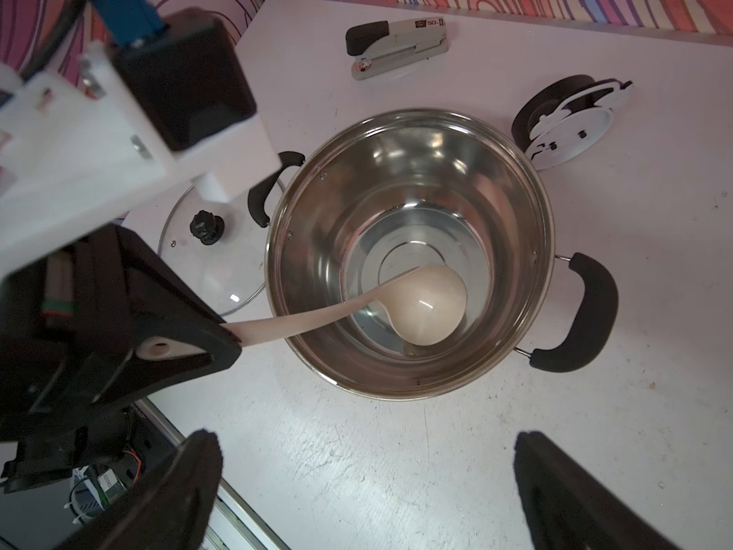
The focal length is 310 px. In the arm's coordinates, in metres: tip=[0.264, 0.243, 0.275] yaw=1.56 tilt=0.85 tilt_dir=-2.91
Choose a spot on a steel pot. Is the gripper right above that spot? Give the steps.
Steel pot: at (419, 188)
Going straight down, the gripper lands at: (436, 412)
Error right in the image ≈ -0.003 m
Error up in the image ≈ 0.239 m
Image right, in the arm's axes = (cos(yaw), sin(yaw)) = (cos(1.56), sin(1.56)) = (0.011, 1.000)
Image up, in the arm's axes = (-sin(yaw), cos(yaw)) = (-1.000, 0.011)
Move = error right × image right + error up × image up = -0.003 × (0.011, 1.000) + 0.239 × (-1.000, 0.011) = (-0.239, 0.000) m
Target = tip + move = (0.264, 0.243) + (-0.239, 0.000) = (0.025, 0.243) m
Length of the move = √((-0.239)² + 0.000²) = 0.239 m
Lined up (within 0.02 m)? 0.239 ≥ 0.02, so no
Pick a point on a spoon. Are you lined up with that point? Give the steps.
Spoon: at (422, 299)
Going straight down, the gripper lands at: (436, 412)
Error right in the image ≈ -0.005 m
Error up in the image ≈ 0.108 m
Image right, in the arm's axes = (cos(yaw), sin(yaw)) = (cos(1.56), sin(1.56)) = (0.011, 1.000)
Image up, in the arm's axes = (-sin(yaw), cos(yaw)) = (-1.000, 0.011)
Move = error right × image right + error up × image up = -0.005 × (0.011, 1.000) + 0.108 × (-1.000, 0.011) = (-0.108, -0.004) m
Target = tip + move = (0.264, 0.243) + (-0.108, -0.004) = (0.156, 0.239) m
Length of the move = √((-0.108)² + (-0.004)²) = 0.108 m
Lined up (within 0.02 m)? 0.108 ≥ 0.02, so no
